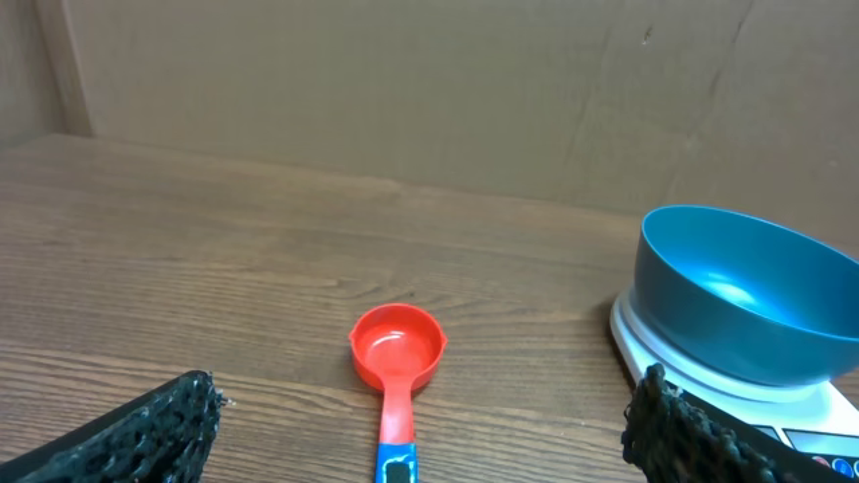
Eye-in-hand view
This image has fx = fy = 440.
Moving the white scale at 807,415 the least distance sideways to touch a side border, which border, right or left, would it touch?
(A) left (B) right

B

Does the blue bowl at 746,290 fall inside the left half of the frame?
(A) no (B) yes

A

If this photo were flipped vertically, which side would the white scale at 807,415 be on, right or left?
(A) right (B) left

A

